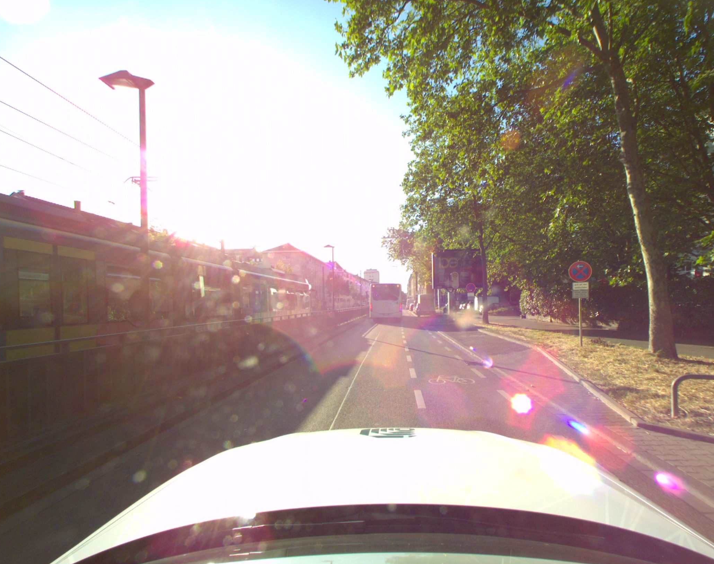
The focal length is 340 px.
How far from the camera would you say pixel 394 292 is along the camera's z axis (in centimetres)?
2548

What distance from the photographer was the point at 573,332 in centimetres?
1518

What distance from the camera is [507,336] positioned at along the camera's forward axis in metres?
12.9

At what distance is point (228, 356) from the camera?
689 cm

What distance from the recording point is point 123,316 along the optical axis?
7.87 m

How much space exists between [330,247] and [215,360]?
1319cm

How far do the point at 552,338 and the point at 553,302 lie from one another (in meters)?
11.6

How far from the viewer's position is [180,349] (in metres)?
5.49

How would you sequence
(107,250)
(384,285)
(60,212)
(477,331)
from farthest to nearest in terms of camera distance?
(384,285)
(477,331)
(107,250)
(60,212)

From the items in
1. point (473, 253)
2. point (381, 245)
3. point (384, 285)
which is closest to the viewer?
point (473, 253)

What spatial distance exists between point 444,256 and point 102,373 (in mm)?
22646

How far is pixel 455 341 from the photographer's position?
41.2 feet

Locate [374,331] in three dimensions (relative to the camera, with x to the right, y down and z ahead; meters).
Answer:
(1.02, 2.65, 17.79)

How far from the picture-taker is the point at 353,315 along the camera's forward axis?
25.4m

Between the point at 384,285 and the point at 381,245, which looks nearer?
the point at 384,285

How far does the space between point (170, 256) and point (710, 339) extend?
706 inches

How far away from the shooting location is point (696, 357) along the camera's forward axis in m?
7.29

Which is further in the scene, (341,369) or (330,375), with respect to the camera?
(341,369)

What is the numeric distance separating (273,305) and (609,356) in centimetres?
1380

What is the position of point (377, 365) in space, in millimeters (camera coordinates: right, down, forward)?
(546, 2039, 8197)

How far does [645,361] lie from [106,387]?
31.4ft

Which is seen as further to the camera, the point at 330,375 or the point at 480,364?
the point at 480,364

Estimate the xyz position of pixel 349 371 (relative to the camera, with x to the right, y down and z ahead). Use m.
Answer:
(-0.14, 1.99, 7.49)
